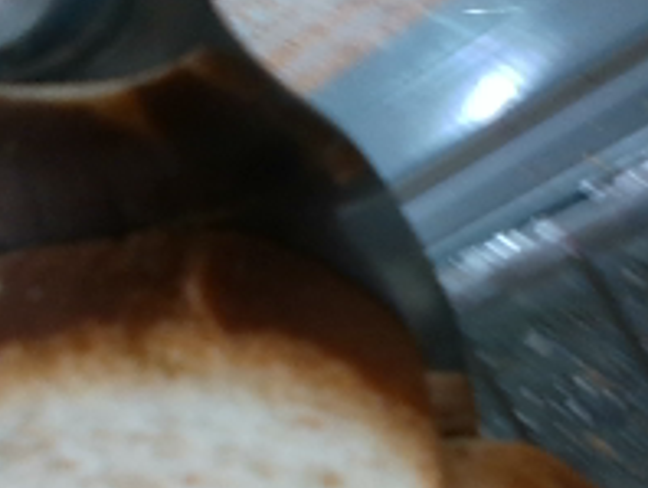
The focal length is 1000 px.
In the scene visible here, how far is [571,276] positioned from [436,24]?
51mm

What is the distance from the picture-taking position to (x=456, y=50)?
0.18 metres

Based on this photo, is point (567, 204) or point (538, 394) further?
point (538, 394)

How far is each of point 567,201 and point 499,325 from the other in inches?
1.29

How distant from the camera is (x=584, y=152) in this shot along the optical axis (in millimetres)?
162

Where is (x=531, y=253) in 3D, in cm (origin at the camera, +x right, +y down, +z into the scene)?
(3.7, 0.2, 17.7)

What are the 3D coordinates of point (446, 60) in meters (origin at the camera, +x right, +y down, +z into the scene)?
(0.022, -0.033, 0.181)

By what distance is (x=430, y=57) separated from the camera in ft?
0.60

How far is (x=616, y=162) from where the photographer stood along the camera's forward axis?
159 mm

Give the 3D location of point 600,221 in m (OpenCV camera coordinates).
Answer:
(0.045, -0.004, 0.164)

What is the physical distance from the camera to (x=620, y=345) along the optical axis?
183 mm

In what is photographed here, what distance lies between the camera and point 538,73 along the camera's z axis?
6.75 inches

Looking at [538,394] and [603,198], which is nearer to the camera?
[603,198]

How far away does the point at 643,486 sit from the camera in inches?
7.63

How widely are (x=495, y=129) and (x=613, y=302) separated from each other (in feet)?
0.12

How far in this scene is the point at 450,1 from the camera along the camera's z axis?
0.588 ft

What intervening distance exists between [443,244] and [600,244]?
28 millimetres

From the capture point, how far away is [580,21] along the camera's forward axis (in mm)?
167

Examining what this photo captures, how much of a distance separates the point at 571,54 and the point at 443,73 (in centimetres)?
2.4

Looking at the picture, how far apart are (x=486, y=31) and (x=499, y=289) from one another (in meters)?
0.05
